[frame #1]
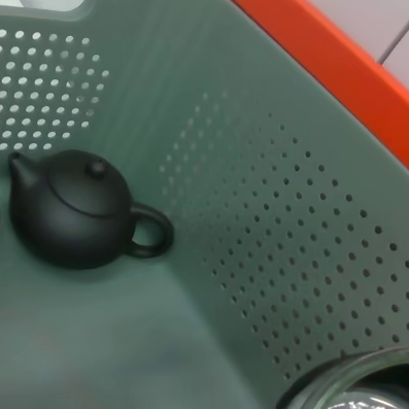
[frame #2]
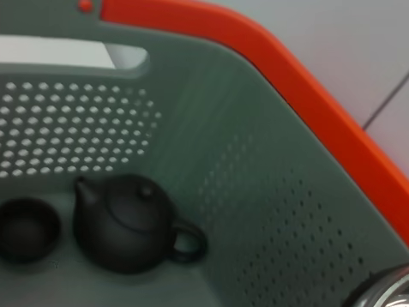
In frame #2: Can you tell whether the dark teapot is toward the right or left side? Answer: left
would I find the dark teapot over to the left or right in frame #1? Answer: left
